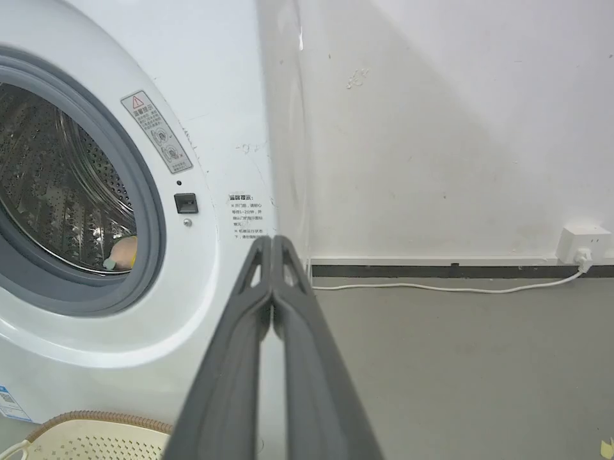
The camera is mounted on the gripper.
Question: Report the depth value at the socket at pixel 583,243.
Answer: 85.8 centimeters

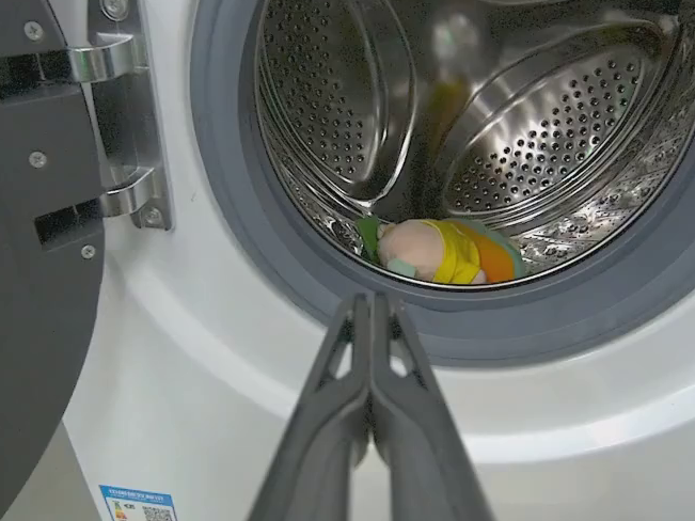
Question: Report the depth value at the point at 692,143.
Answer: 32.3 centimeters

